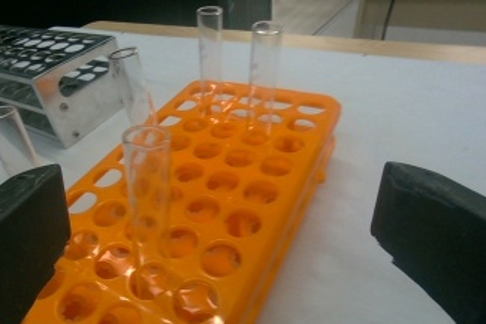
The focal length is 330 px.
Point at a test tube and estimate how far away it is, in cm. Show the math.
Pixel: (127, 73)
Edges: (120, 91), (146, 84)
Apparent size = √((146 - 120)² + (91 - 84)²) = 27 px
Actual size ≈ 1.4 cm
Distance = focal length · actual size / apparent size = 330 · 1.4 / 27 = 17.1 cm
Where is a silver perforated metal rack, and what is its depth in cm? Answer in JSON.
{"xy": [33, 69], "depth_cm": 28.6}
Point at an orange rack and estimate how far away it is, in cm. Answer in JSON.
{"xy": [247, 178], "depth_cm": 18.0}
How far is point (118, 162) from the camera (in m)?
0.212
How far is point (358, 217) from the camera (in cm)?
21.1
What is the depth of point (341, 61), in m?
0.374
